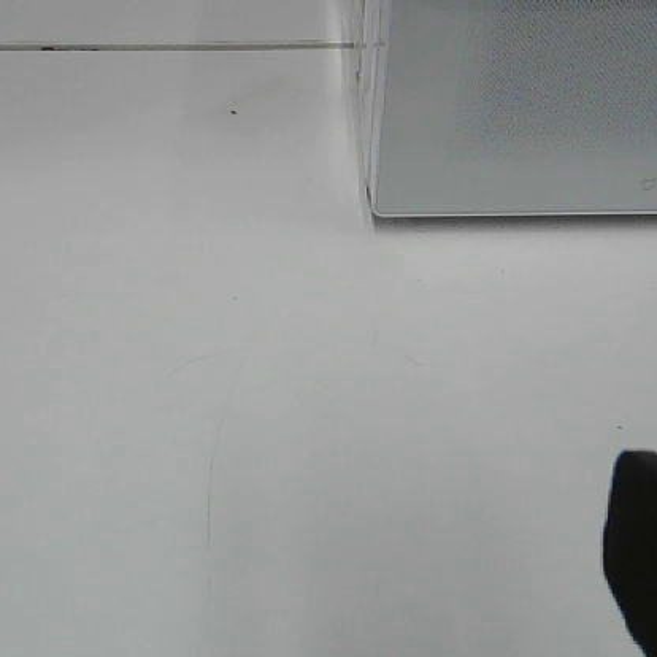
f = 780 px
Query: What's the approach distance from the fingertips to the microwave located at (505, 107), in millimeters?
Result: Roughly 379 mm
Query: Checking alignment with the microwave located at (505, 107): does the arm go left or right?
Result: Right
